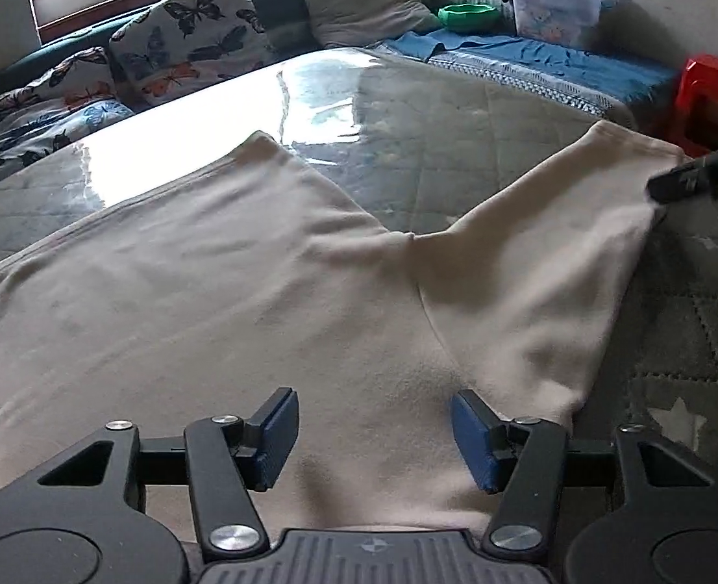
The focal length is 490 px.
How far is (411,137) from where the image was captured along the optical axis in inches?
14.50

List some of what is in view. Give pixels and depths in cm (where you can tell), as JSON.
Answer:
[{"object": "grey cushion", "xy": [367, 3], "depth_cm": 195.3}, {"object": "clear box", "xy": [558, 7]}, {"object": "cream garment", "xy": [191, 293], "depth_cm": 23.9}]

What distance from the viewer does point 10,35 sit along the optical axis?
137.4 cm

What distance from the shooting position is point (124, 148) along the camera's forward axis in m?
0.438

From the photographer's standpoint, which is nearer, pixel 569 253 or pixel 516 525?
pixel 516 525

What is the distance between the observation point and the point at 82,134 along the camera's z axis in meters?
1.383

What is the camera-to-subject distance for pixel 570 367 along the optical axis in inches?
6.93

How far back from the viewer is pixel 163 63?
1635 mm

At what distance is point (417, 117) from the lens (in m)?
0.399

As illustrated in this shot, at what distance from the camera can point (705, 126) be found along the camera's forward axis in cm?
127.6

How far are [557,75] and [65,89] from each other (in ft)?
5.800

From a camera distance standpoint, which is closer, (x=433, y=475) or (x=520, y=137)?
(x=433, y=475)

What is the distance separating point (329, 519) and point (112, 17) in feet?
7.535

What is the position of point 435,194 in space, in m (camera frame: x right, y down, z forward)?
(0.048, -0.062, 0.300)

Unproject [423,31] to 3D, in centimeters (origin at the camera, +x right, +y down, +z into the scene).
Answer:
(28.3, -116.7, 193.4)

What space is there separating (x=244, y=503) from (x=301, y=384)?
117mm

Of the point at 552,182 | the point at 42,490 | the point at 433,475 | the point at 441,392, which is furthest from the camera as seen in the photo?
the point at 552,182
